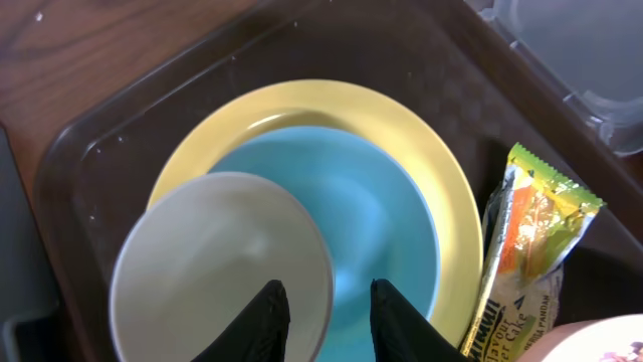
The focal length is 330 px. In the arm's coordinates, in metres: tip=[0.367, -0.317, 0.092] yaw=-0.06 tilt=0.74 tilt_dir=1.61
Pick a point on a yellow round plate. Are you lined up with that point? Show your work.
Yellow round plate: at (329, 104)
Going straight down, the gripper lands at: (337, 286)
Gap right in the picture ≈ -0.003 m
Gap up in the picture ≈ 0.105 m
Picture right, in the arm's axes = (cos(yaw), sin(yaw)) = (cos(-0.06), sin(-0.06)) = (0.998, -0.060)
Picture up, in the arm's axes = (-sin(yaw), cos(yaw)) = (0.060, 0.998)
Move = gap right × picture right + gap up × picture up = -0.003 × (0.998, -0.060) + 0.105 × (0.060, 0.998) = (0.003, 0.105) m
New position = tip + move = (0.367, -0.317) + (0.003, 0.105) = (0.370, -0.212) m
Distance to move = √(0.003² + 0.105²) = 0.105 m
Lined up (within 0.02 m)? 0.105 ≥ 0.02, so no
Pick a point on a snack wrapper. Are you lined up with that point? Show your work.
Snack wrapper: at (541, 211)
Going straight down, the gripper lands at: (337, 286)
Gap right in the picture ≈ 0.108 m
Gap up in the picture ≈ 0.038 m
Picture right, in the arm's axes = (cos(yaw), sin(yaw)) = (cos(-0.06), sin(-0.06)) = (0.998, -0.060)
Picture up, in the arm's axes = (-sin(yaw), cos(yaw)) = (0.060, 0.998)
Move = gap right × picture right + gap up × picture up = 0.108 × (0.998, -0.060) + 0.038 × (0.060, 0.998) = (0.110, 0.031) m
New position = tip + move = (0.367, -0.317) + (0.110, 0.031) = (0.477, -0.286) m
Distance to move = √(0.110² + 0.031²) = 0.114 m
Lined up (within 0.02 m)? 0.114 ≥ 0.02, so no
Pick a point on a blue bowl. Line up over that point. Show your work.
Blue bowl: at (319, 152)
Going straight down, the gripper lands at: (337, 286)
Gap right in the picture ≈ -0.007 m
Gap up in the picture ≈ 0.065 m
Picture right, in the arm's axes = (cos(yaw), sin(yaw)) = (cos(-0.06), sin(-0.06)) = (0.998, -0.060)
Picture up, in the arm's axes = (-sin(yaw), cos(yaw)) = (0.060, 0.998)
Move = gap right × picture right + gap up × picture up = -0.007 × (0.998, -0.060) + 0.065 × (0.060, 0.998) = (-0.003, 0.065) m
New position = tip + move = (0.367, -0.317) + (-0.003, 0.065) = (0.364, -0.252) m
Distance to move = √((-0.003)² + 0.065²) = 0.065 m
Lined up already (within 0.02 m)? 0.065 ≥ 0.02, so no
